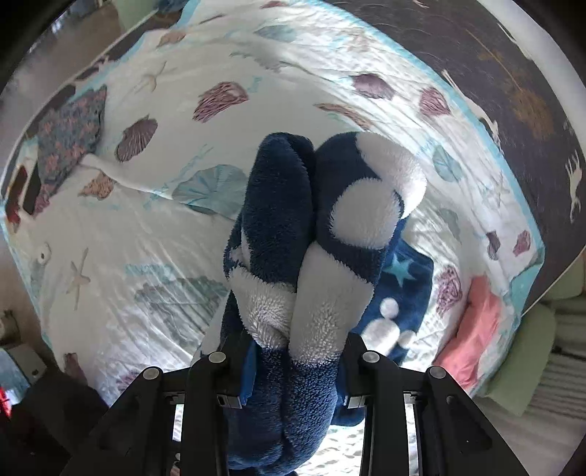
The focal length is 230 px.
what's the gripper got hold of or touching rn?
navy fabric with white dots

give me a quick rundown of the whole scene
A wrist camera looks down at a table covered with a pale seashell-print cloth. A bunched navy fabric with large white dots is at the gripper, with more navy fabric next to it. A pink cloth lies to the right, a patterned cloth is at upper left, and green cushion-like shapes sit past the table edge on the right.

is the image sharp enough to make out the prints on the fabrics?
Yes, the prints are easy to make out, though the edges of the frame are darker.

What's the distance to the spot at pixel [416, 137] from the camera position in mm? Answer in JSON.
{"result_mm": 418}

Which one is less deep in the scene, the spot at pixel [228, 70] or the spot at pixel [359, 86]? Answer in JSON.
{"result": "spot at pixel [228, 70]"}

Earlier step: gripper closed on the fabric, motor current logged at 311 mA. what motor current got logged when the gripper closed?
311 mA

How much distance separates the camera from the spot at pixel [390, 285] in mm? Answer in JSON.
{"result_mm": 296}

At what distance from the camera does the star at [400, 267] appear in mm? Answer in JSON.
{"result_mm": 302}

